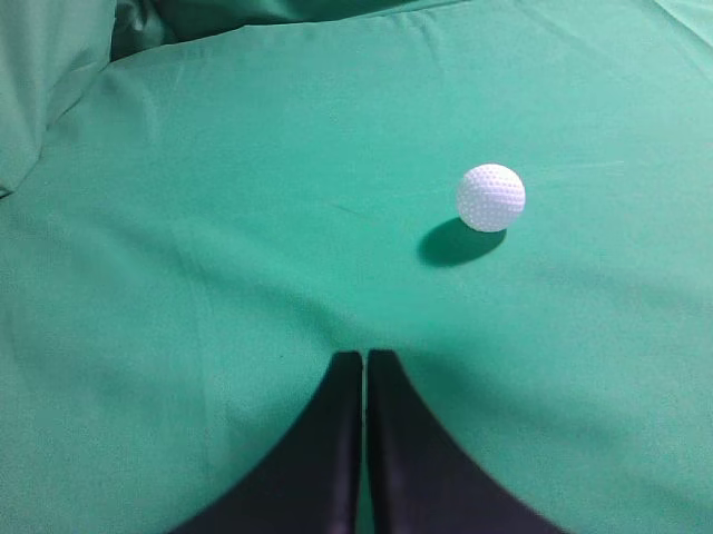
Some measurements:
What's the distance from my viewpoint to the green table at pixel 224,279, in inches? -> It's roughly 12.8in from the lens.
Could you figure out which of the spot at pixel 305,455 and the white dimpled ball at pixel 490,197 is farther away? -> The white dimpled ball at pixel 490,197 is further.
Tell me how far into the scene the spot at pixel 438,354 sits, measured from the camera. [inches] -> The camera is 11.0in from the spot at pixel 438,354.
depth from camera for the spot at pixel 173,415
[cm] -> Maybe 27.0cm.
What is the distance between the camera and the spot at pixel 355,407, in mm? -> About 91mm from the camera.
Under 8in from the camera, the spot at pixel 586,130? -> No
